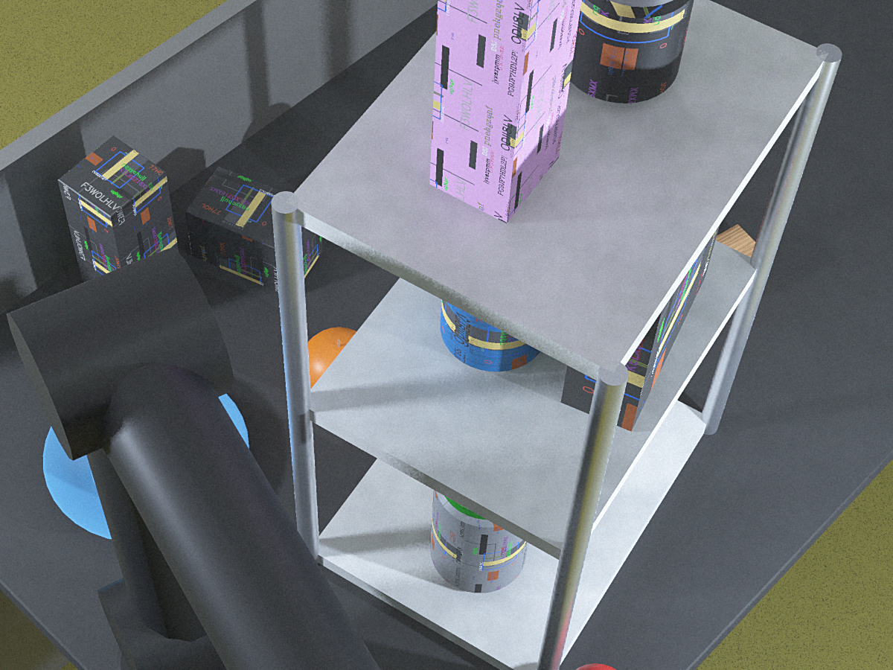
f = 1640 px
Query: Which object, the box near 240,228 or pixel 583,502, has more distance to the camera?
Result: box near 240,228
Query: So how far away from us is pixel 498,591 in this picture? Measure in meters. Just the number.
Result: 1.50
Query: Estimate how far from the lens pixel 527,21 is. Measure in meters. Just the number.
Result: 0.94
